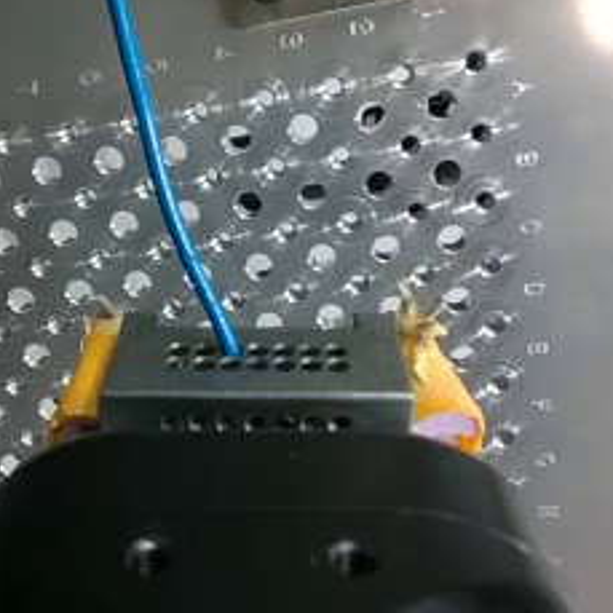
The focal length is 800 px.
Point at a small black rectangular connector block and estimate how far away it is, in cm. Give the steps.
Location: (317, 378)
Edges: (111, 371), (405, 374)
Span in pixels = √((405 − 111)² + (374 − 371)²) = 294 px
Physical span ≈ 4.1 cm
Depth = focal length × physical span / span in pixels = 800 × 4.1 / 294 = 11.2 cm
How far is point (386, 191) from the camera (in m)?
0.261
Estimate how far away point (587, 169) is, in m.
0.254
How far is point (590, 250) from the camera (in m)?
0.262
